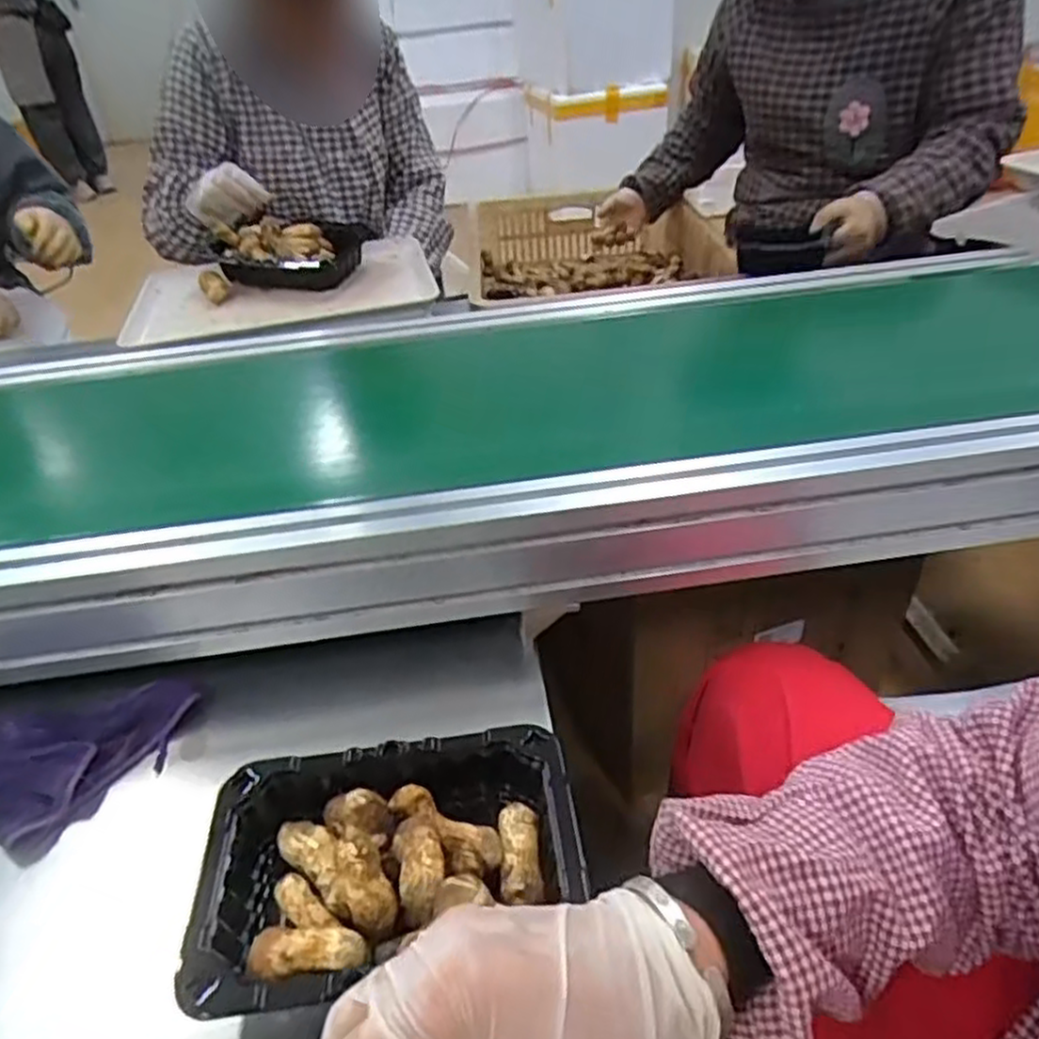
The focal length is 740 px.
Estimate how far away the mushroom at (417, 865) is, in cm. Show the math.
Endpoints: (409, 817), (426, 922)
True size ≈ 5.3 cm
Apparent size = √((426 − 409)² + (922 − 817)²) = 106 px
Depth = focal length × true size / apparent size = 740 × 5.3 / 106 = 37.0 cm
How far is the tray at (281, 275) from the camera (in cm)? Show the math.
Endpoints: (233, 283), (368, 229)
True size ≈ 17.1 cm
Apparent size = √((368 − 233)² + (283 − 229)²) = 145 px
Depth = focal length × true size / apparent size = 740 × 17.1 / 145 = 87.3 cm
